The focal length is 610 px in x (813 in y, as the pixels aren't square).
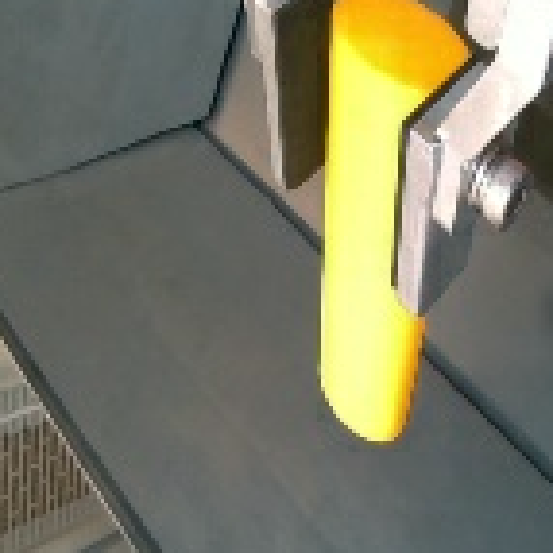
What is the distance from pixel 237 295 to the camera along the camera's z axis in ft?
1.557

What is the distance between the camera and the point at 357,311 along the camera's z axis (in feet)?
0.522

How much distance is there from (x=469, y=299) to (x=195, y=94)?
10.77 inches

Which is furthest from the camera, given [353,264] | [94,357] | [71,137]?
[71,137]

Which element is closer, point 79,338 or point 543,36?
point 543,36

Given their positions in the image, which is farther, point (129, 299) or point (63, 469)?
point (63, 469)

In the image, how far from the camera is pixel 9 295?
516mm

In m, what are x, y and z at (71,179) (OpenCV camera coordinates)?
(-0.180, -0.063, 0.558)

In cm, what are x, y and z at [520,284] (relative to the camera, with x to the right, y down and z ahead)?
(16.2, 0.4, 38.8)

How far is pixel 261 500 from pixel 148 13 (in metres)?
0.310

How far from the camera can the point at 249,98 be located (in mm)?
521

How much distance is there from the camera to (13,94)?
53.9 centimetres

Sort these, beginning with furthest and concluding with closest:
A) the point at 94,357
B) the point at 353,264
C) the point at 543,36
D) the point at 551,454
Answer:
1. the point at 94,357
2. the point at 551,454
3. the point at 353,264
4. the point at 543,36

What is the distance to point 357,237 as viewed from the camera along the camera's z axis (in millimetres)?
146

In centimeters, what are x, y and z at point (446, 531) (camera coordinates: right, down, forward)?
(11.0, 12.3, 37.3)

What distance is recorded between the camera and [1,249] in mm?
539

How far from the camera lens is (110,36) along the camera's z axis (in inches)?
20.54

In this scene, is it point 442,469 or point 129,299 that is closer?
point 442,469

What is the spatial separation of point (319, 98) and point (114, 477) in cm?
34.3

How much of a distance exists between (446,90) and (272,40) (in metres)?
0.039

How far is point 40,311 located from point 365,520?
0.290 metres

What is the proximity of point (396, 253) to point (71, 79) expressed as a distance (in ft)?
1.523

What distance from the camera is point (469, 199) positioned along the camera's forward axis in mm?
106
